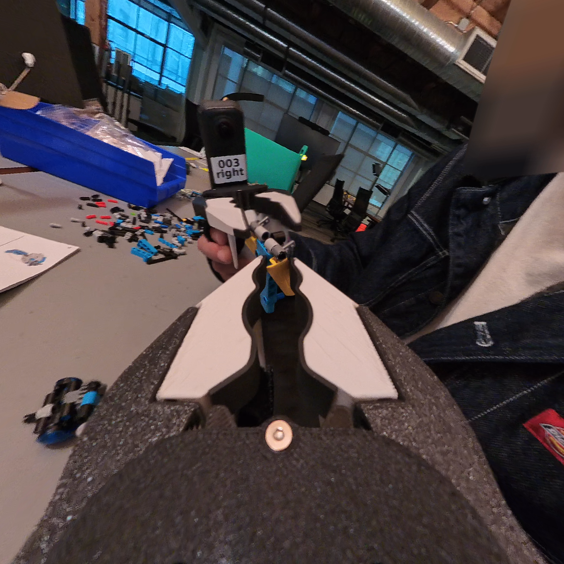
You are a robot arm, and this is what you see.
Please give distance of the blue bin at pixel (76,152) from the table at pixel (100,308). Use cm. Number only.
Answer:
38.5
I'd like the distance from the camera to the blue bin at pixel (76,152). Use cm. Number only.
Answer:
44.7
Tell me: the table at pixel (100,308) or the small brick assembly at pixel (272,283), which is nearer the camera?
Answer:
small brick assembly
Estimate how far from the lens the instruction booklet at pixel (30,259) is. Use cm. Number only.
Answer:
26.9
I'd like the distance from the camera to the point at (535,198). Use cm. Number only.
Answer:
23.5
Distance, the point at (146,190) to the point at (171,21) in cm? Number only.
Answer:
698.4
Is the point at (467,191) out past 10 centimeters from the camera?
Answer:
Yes.
